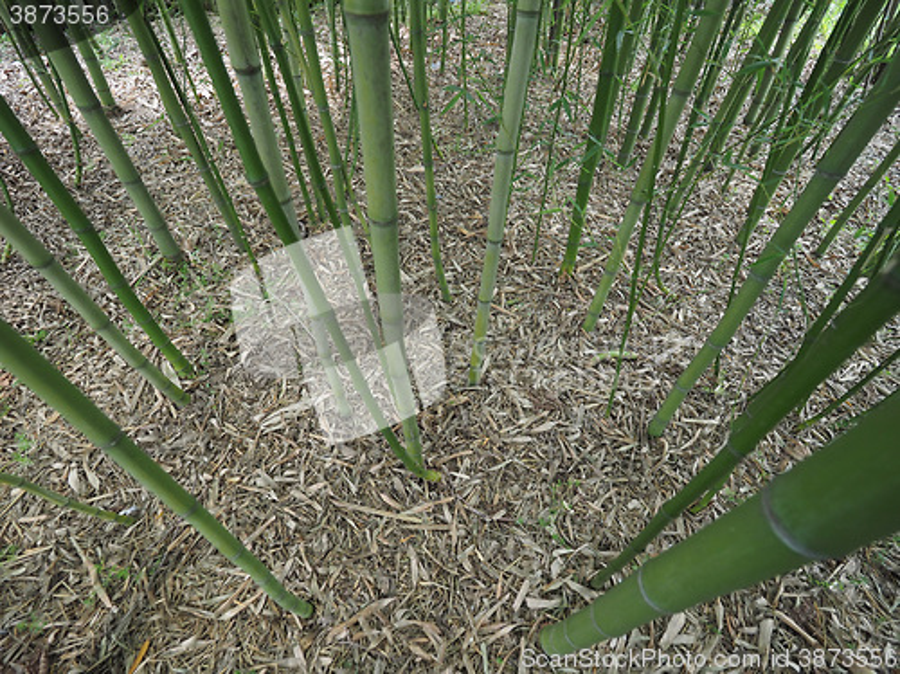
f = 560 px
To grasp the tall bamboo cane at (107,136), what opening width is needed, in m?
Answer:
around 0.07 m
